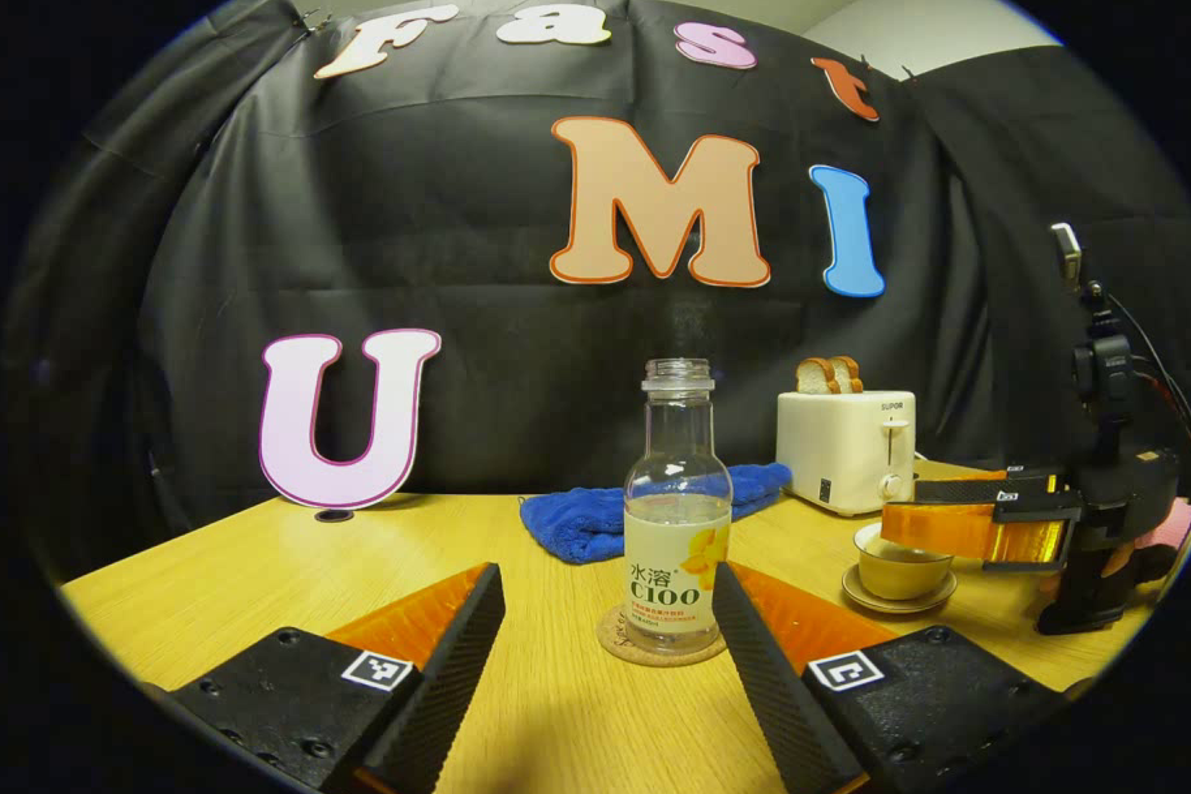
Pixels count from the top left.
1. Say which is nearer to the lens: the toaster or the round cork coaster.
the round cork coaster
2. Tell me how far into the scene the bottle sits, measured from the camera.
approximately 7.8 inches
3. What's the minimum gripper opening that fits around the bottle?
approximately 2.2 inches
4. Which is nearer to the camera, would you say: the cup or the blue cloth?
the cup
